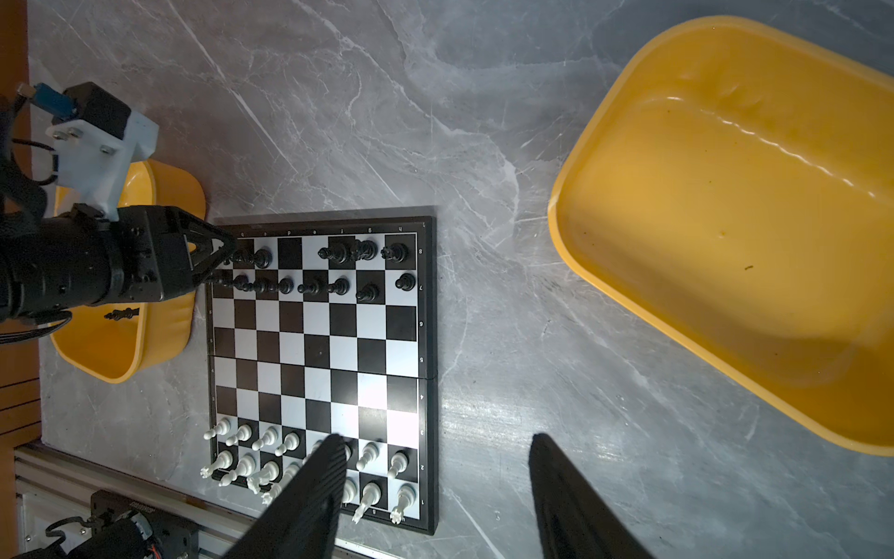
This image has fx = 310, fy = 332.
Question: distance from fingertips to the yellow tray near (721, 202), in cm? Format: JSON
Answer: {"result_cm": 27.6}

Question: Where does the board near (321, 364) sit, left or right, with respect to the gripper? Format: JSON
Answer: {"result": "left"}

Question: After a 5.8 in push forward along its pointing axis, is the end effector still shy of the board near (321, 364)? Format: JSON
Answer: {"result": true}

